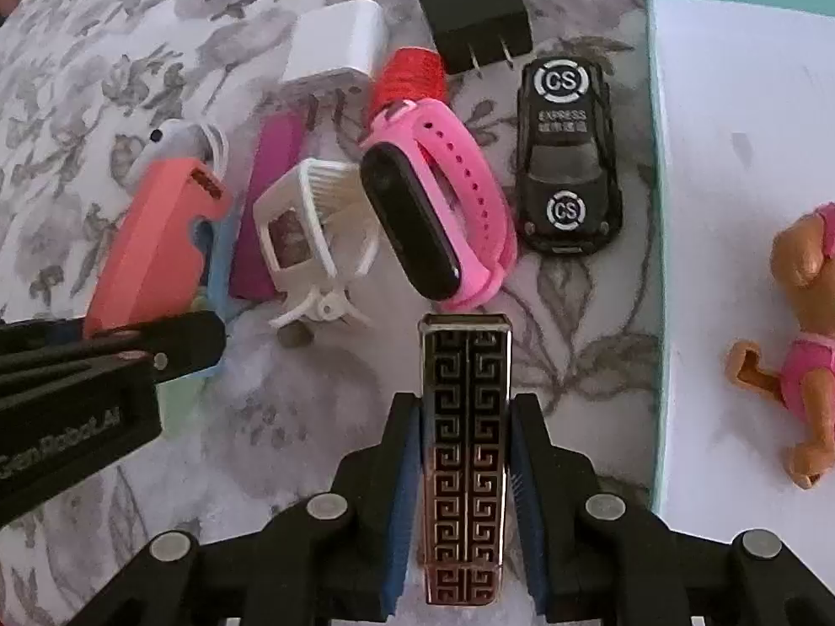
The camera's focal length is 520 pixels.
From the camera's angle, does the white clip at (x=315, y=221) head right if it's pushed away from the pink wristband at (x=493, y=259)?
No.
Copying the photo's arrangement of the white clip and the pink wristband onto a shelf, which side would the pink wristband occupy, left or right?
Right.
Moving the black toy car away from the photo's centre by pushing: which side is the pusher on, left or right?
Left.
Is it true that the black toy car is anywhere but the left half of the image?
Yes.
